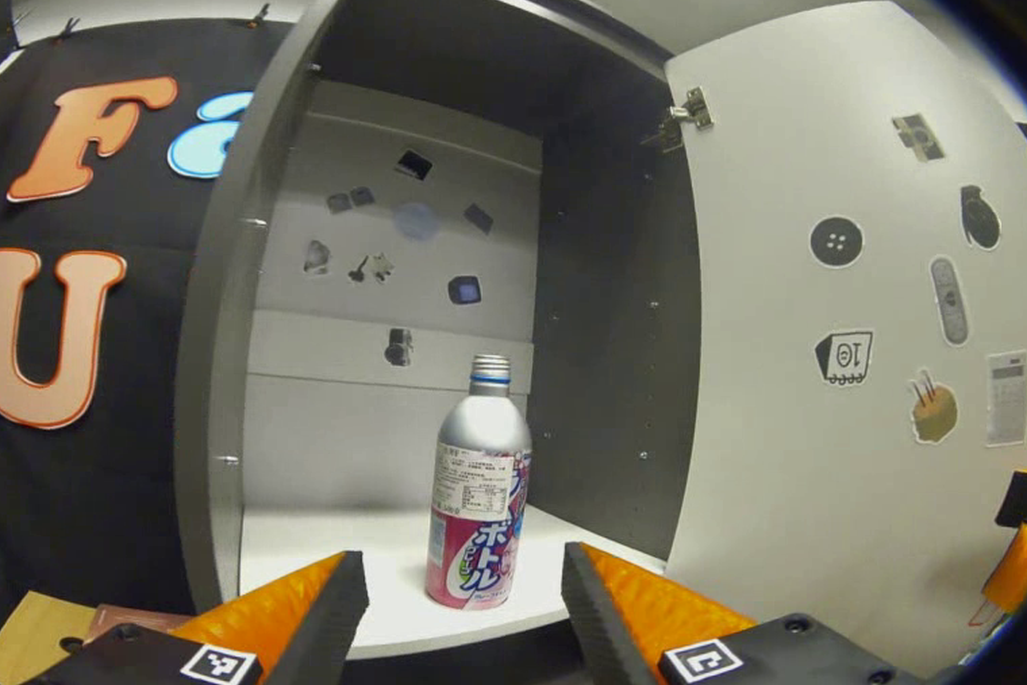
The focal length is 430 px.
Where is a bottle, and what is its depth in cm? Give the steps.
Pixel: (480, 491)
Opposite edges: (434, 478), (527, 487)
Size in pixels = √((527 − 434)² + (487 − 478)²) = 93 px
True size ≈ 5.9 cm
Distance from the camera = focal length × true size / size in pixels = 430 × 5.9 / 93 = 27.3 cm
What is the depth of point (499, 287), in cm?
54.1
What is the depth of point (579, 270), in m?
0.494
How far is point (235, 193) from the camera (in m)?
0.148
